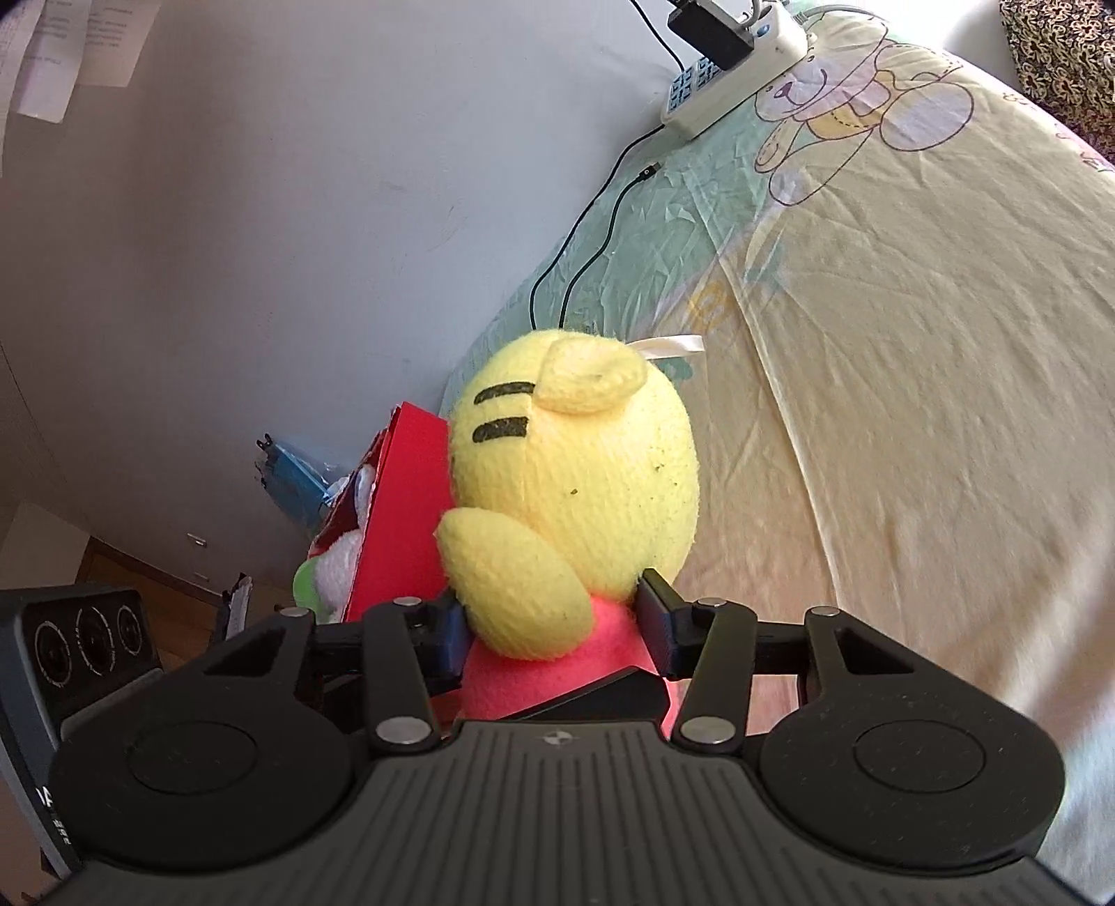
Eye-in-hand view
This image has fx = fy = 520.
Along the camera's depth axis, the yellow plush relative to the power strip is closer.
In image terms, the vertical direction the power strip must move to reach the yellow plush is down.
